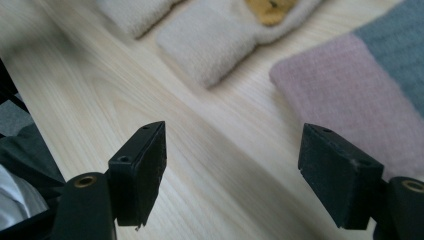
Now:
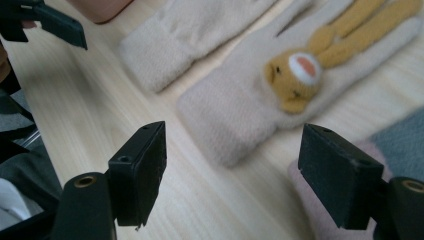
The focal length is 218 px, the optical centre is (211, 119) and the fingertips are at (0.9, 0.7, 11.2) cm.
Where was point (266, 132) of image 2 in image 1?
[246, 45]
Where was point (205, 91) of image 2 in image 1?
[183, 21]
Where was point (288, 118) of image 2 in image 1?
[267, 30]
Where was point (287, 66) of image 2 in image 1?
out of view
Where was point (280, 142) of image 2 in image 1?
[261, 60]
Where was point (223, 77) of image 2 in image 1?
[201, 7]
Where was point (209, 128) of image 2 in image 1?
[188, 49]
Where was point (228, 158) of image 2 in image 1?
[209, 74]
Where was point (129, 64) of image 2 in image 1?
[107, 10]
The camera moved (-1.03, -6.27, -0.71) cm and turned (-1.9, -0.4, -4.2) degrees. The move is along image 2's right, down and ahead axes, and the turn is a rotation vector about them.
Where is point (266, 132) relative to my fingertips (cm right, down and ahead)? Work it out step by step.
Match in image 1: (246, 45)
Lens distortion: small
Corrected for the turn = (246, 45) rotated by (1.9, 0.4, 4.2) degrees = (254, 40)
Parallax in y = 40 − 132 = -92 px
Pixels from centre = 40 − 119 = -79 px
Depth = (focal length × move down − pixels from centre × move ahead) ÷ parallax = (218 × (-6.27) − (-79) × (-0.71)) ÷ (-92) = (-1366.86 − 56.09) ÷ (-92) = -1422.95 ÷ (-92) = 15.5 cm
Right of the camera = (x − centre x) × depth ÷ focal length = (266 − 211) × 15.5 ÷ 218 = 3.9 cm
Down from the camera = (y − centre y) × depth ÷ focal length = (132 − 119) × 15.5 ÷ 218 = 0.9 cm
From the fingertips = (right, down, depth) − fingertips = (3.9, 0.9, 15.5) − (0.9, 0.7, 11.2) = (3.0, 0.2, 4.3) cm
Between the fingers? no
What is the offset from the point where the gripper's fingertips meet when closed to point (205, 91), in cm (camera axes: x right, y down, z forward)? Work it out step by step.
Match in image 1: (183, 21)
Lens distortion: small
Corrected for the turn = (183, 21) rotated by (1.9, 0.4, 4.2) degrees = (192, 10)
Parallax in y = 10 − 91 = -81 px
Pixels from centre = 10 − 119 = -109 px
Depth = (focal length × move down − pixels from centre × move ahead) ÷ parallax = (218 × (-6.27) − (-109) × (-0.71)) ÷ (-81) = (-1366.86 − 77.39) ÷ (-81) = -1444.25 ÷ (-81) = 17.8 cm
Right of the camera = (x − centre x) × depth ÷ focal length = (205 − 211) × 17.8 ÷ 218 = -0.5 cm
Down from the camera = (y − centre y) × depth ÷ focal length = (91 − 119) × 17.8 ÷ 218 = -2.3 cm
From the fingertips = (right, down, depth) − fingertips = (-0.5, -2.3, 17.8) − (0.9, 0.7, 11.2) = (-1.4, -3.0, 6.6) cm
Between the fingers? no
